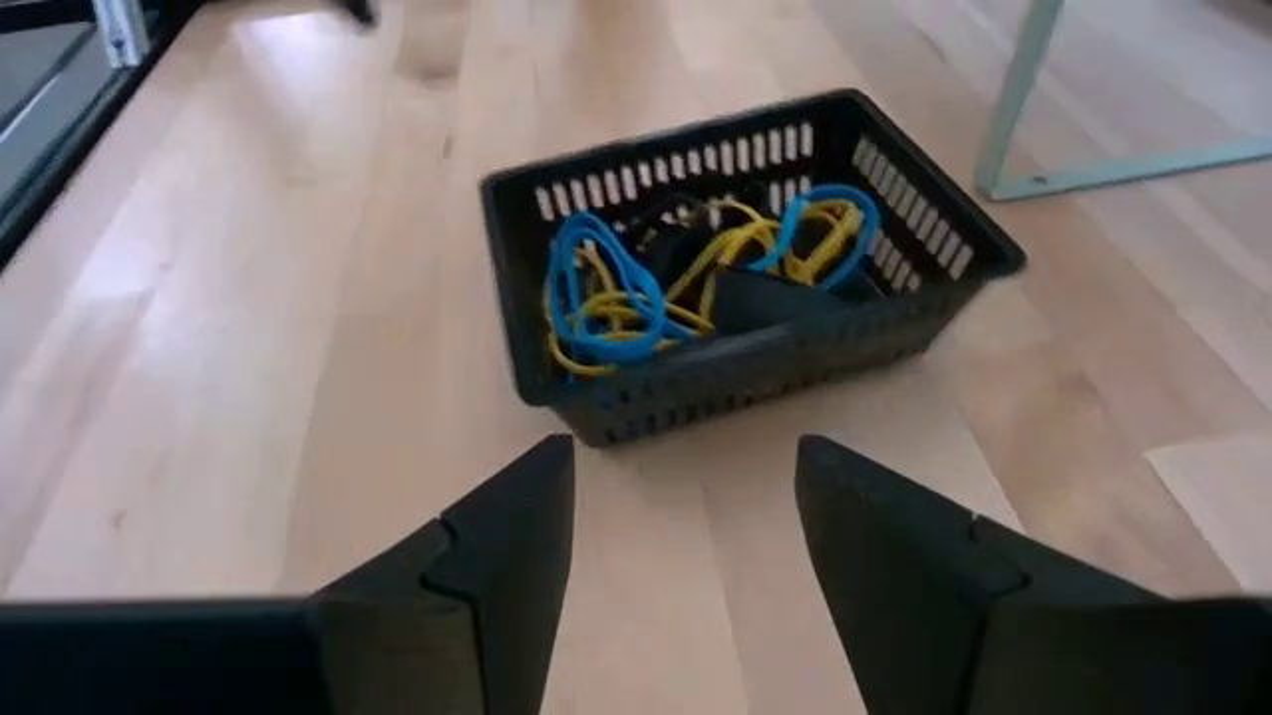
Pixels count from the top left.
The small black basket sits 265 mm from the camera.
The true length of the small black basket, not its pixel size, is 157 mm.
